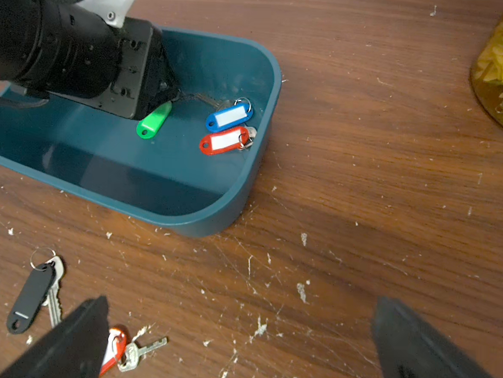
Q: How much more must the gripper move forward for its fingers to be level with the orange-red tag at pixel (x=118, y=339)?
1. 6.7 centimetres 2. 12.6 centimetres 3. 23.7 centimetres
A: 1
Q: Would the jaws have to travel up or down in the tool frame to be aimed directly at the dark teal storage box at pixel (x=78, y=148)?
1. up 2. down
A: 2
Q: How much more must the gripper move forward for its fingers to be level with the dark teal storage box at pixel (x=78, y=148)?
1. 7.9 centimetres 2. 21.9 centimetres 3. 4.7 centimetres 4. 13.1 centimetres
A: 2
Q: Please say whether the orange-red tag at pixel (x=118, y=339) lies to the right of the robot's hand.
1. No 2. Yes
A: 1
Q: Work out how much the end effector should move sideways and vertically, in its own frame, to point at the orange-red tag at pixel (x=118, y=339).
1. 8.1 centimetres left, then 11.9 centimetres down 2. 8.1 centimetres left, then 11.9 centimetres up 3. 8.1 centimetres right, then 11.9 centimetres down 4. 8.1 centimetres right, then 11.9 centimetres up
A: 1
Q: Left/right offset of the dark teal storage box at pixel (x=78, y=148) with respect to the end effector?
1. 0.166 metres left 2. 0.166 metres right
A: 1
